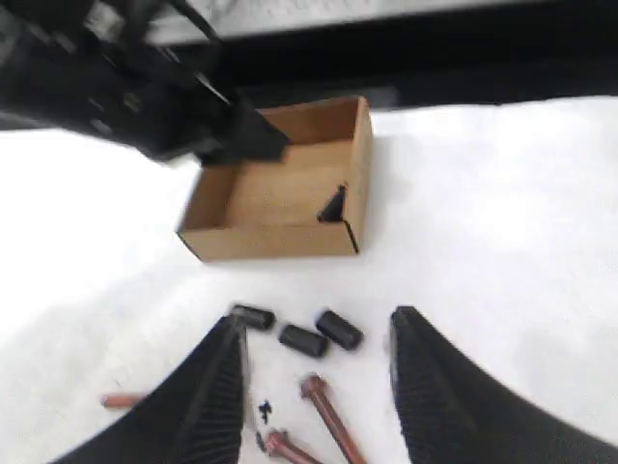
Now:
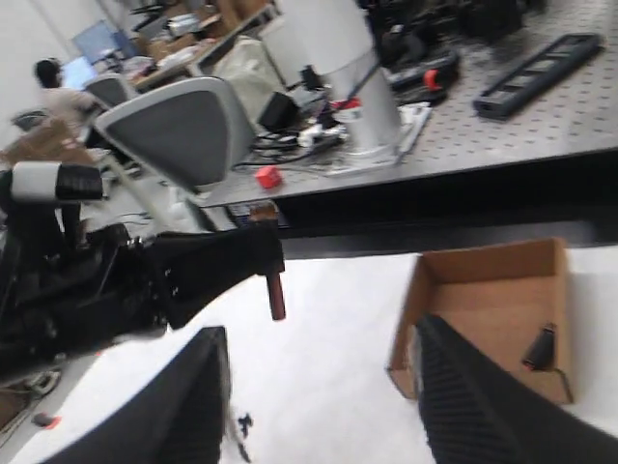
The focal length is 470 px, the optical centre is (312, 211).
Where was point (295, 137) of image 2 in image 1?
out of view
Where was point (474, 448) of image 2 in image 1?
on the gripper
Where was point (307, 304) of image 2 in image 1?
[107, 176]
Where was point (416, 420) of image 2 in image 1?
[210, 280]
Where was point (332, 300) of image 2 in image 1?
[136, 170]
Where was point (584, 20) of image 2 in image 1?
out of view
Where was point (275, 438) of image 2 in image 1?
[56, 314]
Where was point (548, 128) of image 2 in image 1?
out of view
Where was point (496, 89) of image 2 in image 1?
out of view
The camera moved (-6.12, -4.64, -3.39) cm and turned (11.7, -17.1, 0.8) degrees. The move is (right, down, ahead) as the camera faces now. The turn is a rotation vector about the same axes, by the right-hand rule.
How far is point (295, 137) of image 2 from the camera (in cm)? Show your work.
In image 1: out of view, so can't triangulate
Depth by eye ≈ 95.1 cm
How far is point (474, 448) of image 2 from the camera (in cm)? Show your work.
In image 1: it moves with the camera, so can't triangulate
Depth by eye ≈ 7.8 cm
